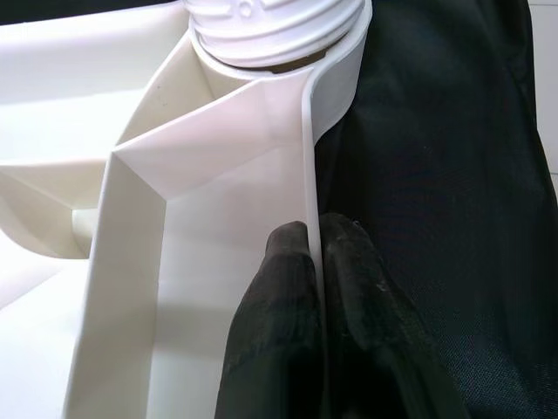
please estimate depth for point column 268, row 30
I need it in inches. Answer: 4 inches
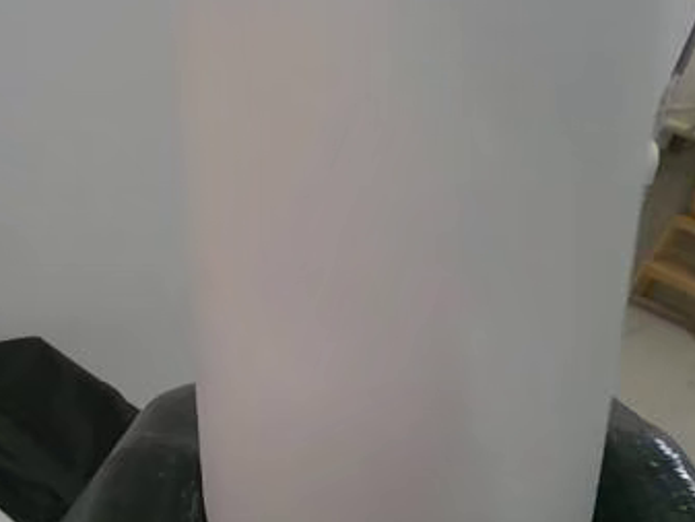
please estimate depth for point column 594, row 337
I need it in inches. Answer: 2 inches
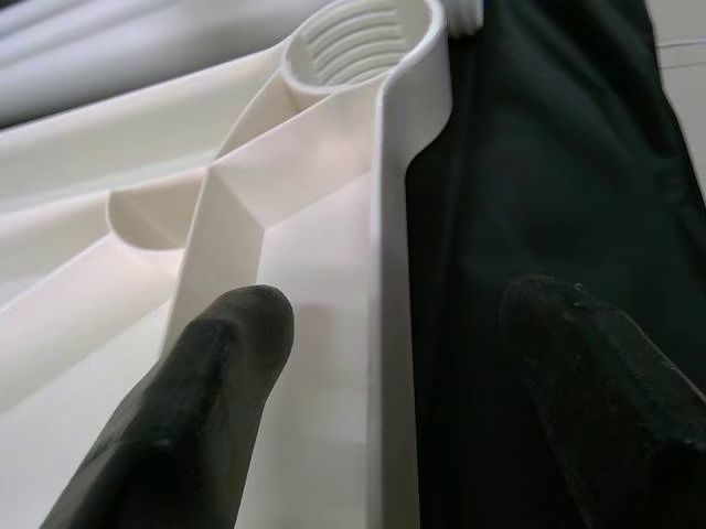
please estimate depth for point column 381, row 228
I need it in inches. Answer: 4 inches
